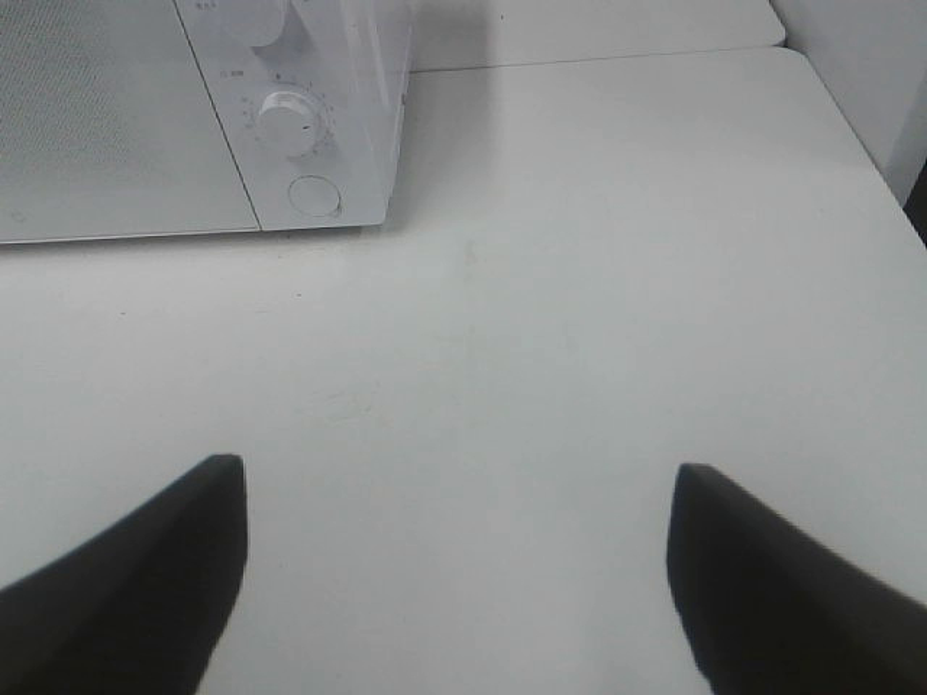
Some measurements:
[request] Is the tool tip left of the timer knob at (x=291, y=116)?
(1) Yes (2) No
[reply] (2)
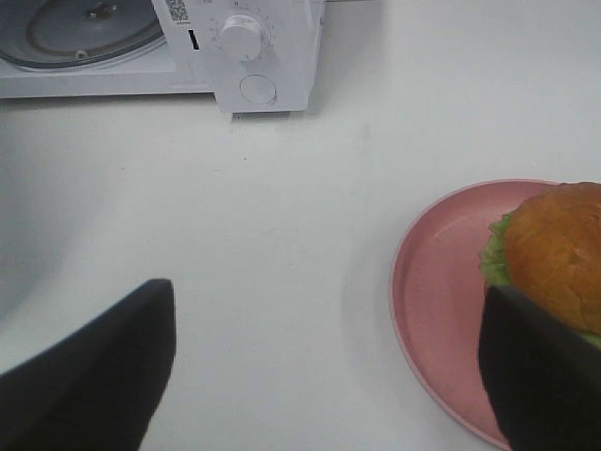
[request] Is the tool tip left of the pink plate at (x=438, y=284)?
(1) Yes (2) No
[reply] (1)
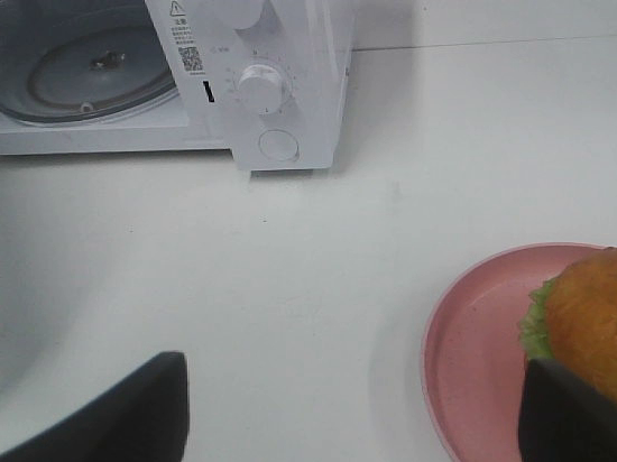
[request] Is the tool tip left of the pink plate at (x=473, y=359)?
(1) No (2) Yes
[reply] (2)
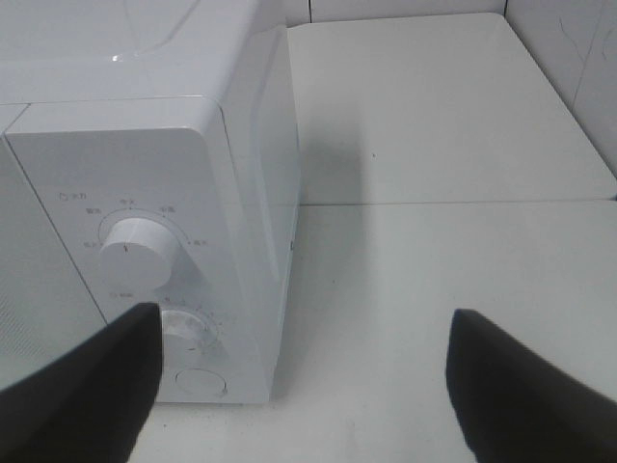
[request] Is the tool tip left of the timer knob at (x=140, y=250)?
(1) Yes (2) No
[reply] (2)
